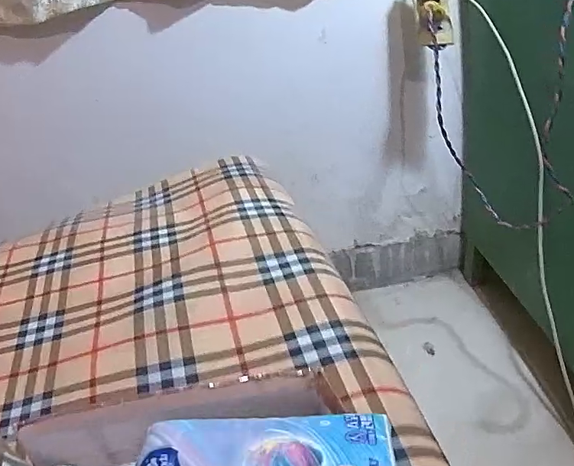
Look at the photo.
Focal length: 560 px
[request] What's the depth of pixel (x=34, y=11) in this frame?
A) 177 mm
B) 809 mm
C) 294 mm
D) 488 mm
[reply] B) 809 mm
[request] What's the 3D distance pixel (x=449, y=155) to pixel (x=127, y=441)?
A) 967 mm
B) 1625 mm
[reply] A) 967 mm
[request] Quick one: depth of pixel (x=372, y=66)?
A) 512 mm
B) 1008 mm
C) 260 mm
D) 1986 mm
[reply] B) 1008 mm
[request] i need the depth for pixel (x=449, y=155)
A) 770 mm
B) 370 mm
C) 1110 mm
D) 533 mm
[reply] C) 1110 mm
